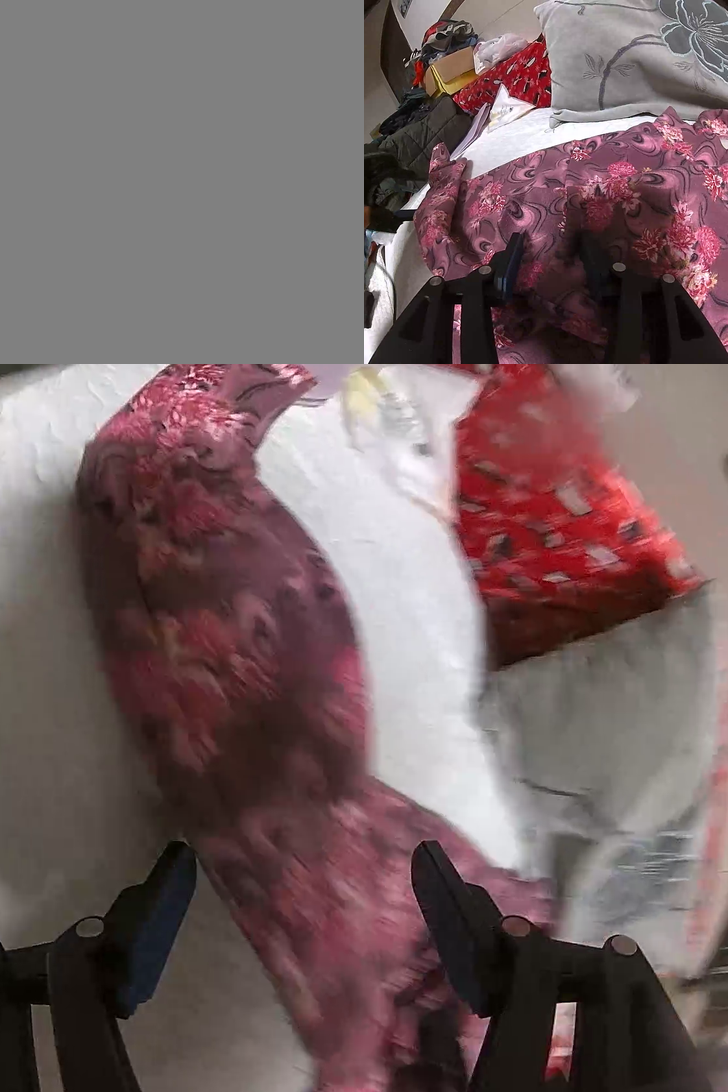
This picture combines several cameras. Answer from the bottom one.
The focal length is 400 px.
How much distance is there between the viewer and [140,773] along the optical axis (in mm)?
120

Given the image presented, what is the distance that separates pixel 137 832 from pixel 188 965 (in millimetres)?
56

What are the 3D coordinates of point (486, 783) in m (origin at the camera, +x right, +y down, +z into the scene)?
(0.103, 0.044, 0.320)

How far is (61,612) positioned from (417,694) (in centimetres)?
20.3

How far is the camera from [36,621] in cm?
9.6

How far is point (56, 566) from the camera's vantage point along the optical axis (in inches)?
3.99

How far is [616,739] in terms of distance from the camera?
28.7cm

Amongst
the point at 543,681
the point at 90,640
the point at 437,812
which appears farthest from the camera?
the point at 543,681

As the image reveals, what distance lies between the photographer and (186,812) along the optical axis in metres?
0.125

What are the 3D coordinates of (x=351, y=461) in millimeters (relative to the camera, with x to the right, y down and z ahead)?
(-2, -194, 245)

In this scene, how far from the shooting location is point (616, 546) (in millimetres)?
313

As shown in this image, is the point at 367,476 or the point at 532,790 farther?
the point at 532,790

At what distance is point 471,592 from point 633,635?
0.540 feet

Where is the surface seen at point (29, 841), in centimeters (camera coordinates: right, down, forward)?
(-10.1, 3.5, 8.7)

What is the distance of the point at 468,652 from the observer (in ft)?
1.085

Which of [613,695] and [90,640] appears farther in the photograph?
[613,695]

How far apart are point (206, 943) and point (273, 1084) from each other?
0.314ft

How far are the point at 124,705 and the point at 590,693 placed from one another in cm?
32.0

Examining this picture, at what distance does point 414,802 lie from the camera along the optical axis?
0.235m

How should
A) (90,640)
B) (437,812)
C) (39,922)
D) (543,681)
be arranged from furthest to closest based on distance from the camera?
(543,681) → (437,812) → (90,640) → (39,922)

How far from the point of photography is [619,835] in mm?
326

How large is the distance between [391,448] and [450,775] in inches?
10.82

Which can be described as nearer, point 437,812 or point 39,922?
point 39,922
